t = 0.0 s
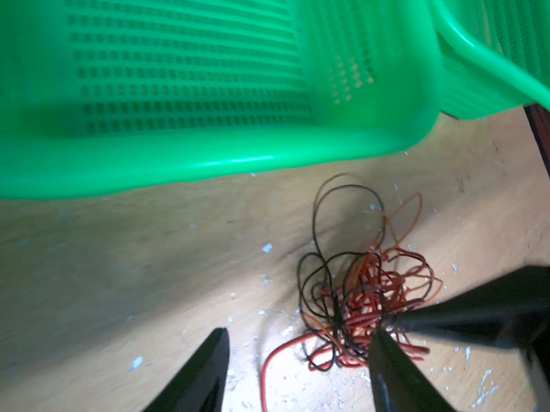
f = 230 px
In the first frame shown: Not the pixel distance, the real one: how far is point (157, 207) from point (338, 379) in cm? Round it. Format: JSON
{"estimate_cm": 19}
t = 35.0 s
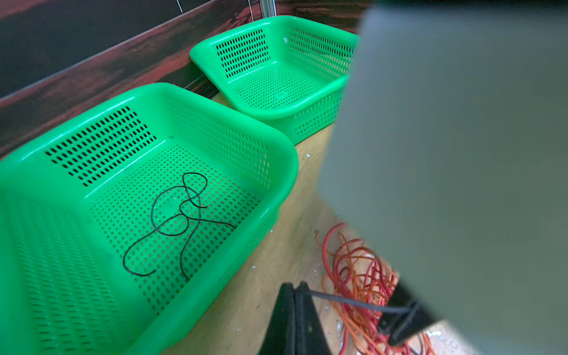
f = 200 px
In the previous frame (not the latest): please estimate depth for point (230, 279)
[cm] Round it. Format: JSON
{"estimate_cm": 17}
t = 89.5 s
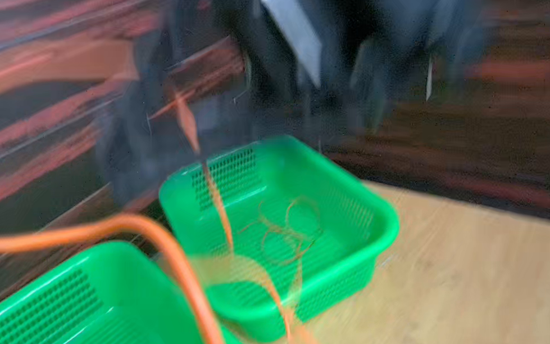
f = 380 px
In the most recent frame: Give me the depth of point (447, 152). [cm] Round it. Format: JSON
{"estimate_cm": 67}
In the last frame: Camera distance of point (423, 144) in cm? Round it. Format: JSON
{"estimate_cm": 69}
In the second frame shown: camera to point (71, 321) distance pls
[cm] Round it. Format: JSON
{"estimate_cm": 17}
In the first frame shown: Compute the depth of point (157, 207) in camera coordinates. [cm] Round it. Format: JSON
{"estimate_cm": 17}
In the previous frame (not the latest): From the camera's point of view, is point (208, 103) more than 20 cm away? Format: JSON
{"estimate": true}
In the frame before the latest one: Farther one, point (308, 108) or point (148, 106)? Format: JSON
{"estimate": "point (148, 106)"}
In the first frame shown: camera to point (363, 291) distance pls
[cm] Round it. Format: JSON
{"estimate_cm": 19}
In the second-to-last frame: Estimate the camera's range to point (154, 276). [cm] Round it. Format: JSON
{"estimate_cm": 24}
